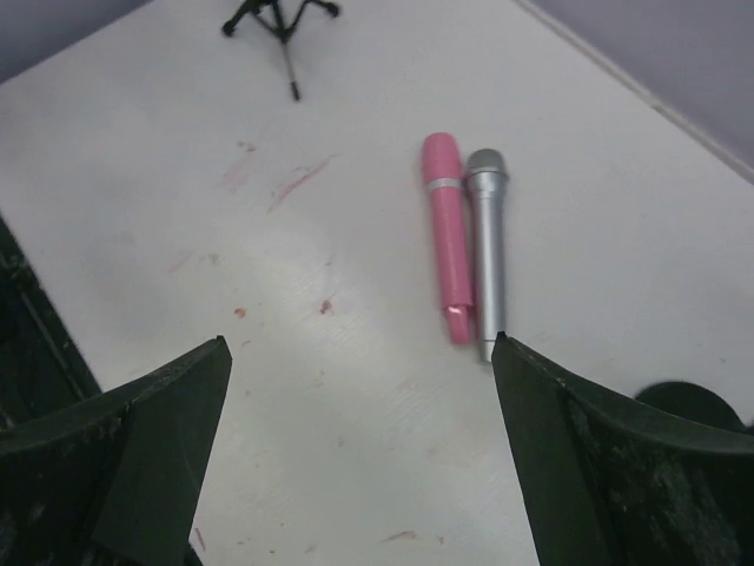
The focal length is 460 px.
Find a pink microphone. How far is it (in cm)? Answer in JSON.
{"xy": [441, 158], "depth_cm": 50.5}
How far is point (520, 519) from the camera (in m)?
0.417
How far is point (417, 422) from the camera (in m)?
0.450
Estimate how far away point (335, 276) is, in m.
0.506
